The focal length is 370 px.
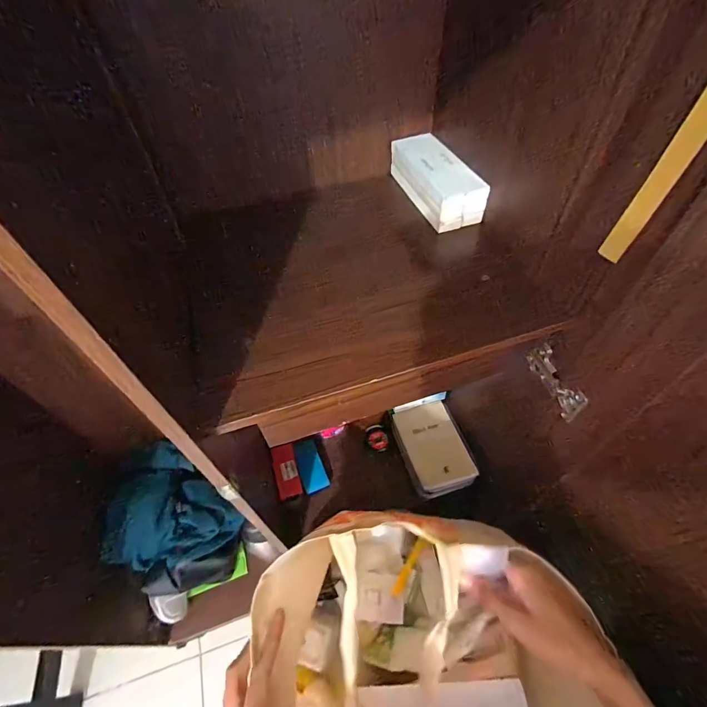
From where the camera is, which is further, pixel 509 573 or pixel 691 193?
pixel 509 573

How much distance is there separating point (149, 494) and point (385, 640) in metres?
0.554

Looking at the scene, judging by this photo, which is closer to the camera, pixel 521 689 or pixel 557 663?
pixel 557 663

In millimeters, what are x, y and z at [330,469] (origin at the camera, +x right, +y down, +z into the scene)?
(-46, 239, 752)

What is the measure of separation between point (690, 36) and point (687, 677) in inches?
20.68

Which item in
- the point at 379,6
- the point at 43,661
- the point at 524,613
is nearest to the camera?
the point at 524,613

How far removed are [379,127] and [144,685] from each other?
1455mm

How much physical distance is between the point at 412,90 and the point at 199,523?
0.892 m

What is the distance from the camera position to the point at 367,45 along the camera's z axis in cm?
46.8

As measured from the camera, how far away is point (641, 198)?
0.218m

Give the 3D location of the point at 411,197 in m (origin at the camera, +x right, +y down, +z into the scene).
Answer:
(0.081, -0.220, 0.516)

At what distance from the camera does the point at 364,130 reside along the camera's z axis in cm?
52.4

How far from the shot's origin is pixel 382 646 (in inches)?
19.57

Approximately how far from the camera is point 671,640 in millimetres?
356

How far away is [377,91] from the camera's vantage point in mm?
501

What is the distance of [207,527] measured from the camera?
805 mm

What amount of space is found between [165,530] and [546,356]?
2.651ft

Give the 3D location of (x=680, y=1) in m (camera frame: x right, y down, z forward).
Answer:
(0.201, -0.216, 0.226)

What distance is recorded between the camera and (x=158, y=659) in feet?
3.426

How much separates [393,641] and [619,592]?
0.946 feet

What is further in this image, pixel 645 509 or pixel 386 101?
pixel 386 101

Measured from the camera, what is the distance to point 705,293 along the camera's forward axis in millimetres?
254

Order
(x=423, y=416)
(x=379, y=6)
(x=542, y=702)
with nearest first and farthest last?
(x=542, y=702) → (x=379, y=6) → (x=423, y=416)
